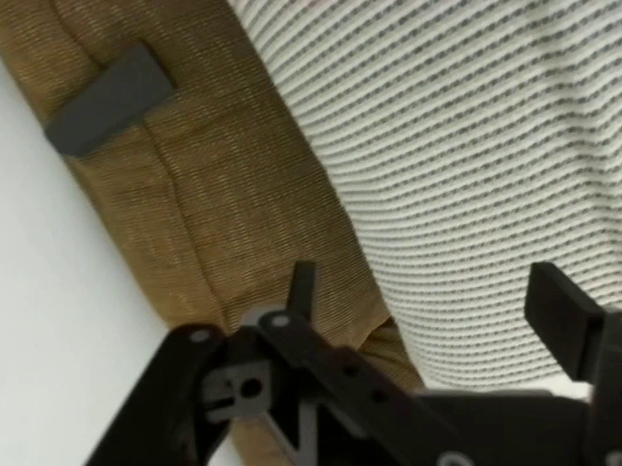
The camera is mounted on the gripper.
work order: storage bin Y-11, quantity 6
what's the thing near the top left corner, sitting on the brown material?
it's a dark grey, flat-sided block.
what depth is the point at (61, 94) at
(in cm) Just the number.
45.4
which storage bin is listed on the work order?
bin Y-11
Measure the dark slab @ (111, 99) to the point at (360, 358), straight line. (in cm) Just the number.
41.3
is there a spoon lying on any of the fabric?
no, there's no spoon
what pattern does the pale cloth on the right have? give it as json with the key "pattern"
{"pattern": "striped"}
